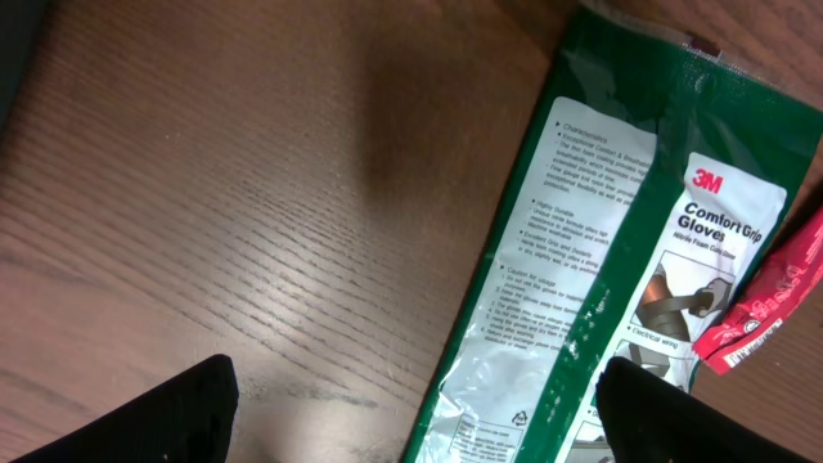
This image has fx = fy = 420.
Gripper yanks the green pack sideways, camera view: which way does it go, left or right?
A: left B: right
A
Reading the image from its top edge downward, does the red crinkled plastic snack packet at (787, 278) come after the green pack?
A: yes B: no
A
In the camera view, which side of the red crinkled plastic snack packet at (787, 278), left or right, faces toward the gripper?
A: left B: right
A
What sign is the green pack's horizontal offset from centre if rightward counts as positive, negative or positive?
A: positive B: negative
A
